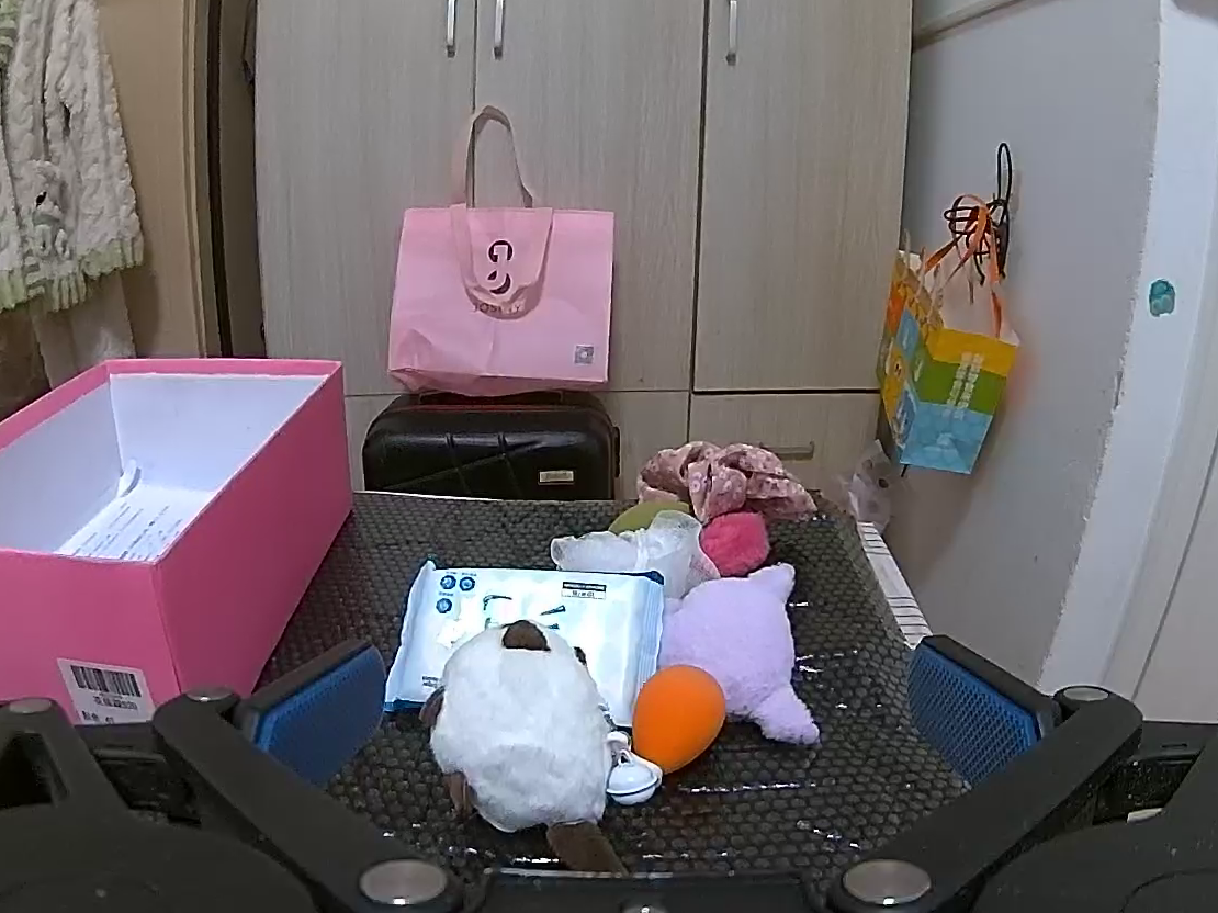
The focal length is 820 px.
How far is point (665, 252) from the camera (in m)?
1.271
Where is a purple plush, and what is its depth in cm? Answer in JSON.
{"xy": [737, 641], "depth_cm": 38.9}
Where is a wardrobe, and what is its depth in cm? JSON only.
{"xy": [588, 31], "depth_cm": 112.3}
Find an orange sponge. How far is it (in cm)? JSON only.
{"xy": [677, 717], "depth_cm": 34.5}
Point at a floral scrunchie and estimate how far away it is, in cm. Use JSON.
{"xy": [728, 475], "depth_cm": 48.9}
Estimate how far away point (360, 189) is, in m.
1.168
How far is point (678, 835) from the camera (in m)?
0.316
